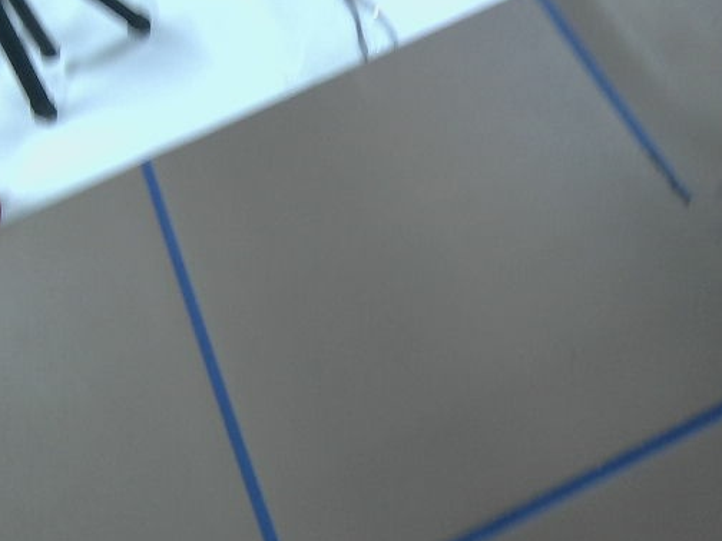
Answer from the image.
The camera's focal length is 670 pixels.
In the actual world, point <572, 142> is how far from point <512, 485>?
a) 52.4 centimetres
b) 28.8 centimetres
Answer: b
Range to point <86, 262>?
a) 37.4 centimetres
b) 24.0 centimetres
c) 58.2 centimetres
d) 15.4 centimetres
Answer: c
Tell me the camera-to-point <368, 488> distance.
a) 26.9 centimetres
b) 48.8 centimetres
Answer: b
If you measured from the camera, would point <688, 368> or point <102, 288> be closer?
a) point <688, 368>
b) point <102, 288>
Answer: a
